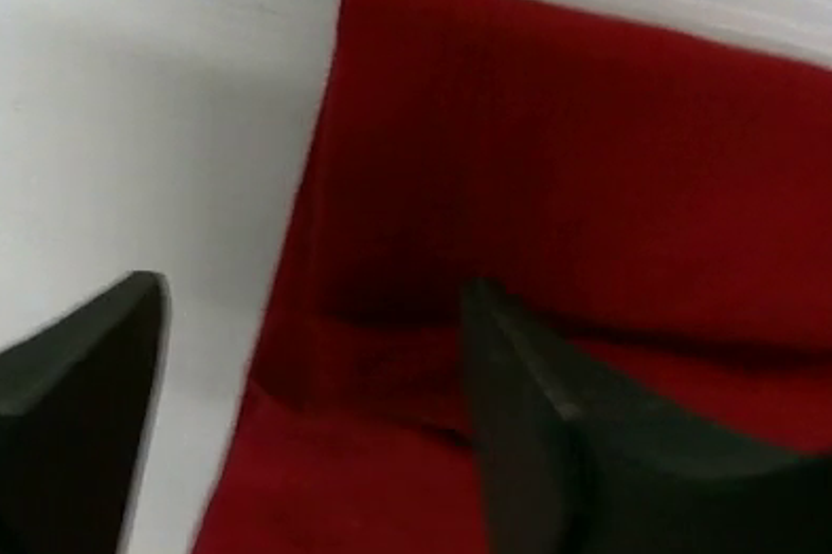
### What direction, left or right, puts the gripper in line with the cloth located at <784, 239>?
right

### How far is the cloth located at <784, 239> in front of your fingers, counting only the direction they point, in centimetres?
0.7

